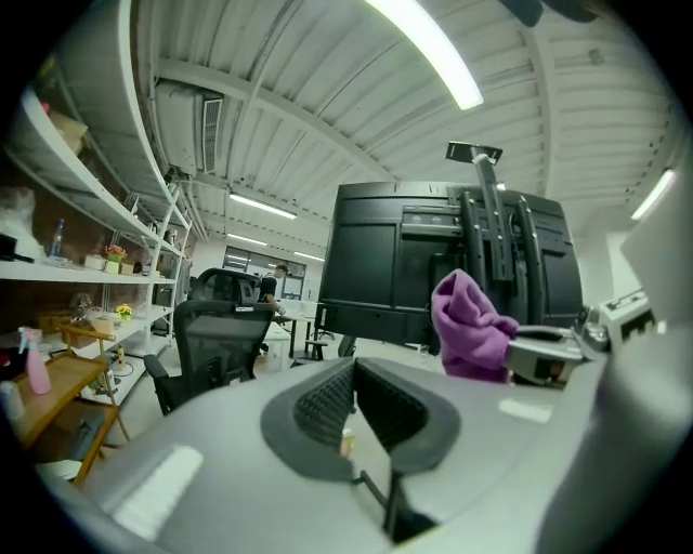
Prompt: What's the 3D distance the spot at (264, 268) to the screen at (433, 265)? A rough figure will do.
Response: About 5131 millimeters

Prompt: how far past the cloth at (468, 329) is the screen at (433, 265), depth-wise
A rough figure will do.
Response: About 395 millimeters

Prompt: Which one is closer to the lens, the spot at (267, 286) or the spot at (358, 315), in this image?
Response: The spot at (358, 315)

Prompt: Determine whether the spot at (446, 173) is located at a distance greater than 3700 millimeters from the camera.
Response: No

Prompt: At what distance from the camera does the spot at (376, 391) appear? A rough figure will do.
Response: About 81 millimeters

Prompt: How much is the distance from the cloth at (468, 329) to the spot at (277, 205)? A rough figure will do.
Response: About 3540 millimeters

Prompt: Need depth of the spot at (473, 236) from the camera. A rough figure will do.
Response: About 404 millimeters

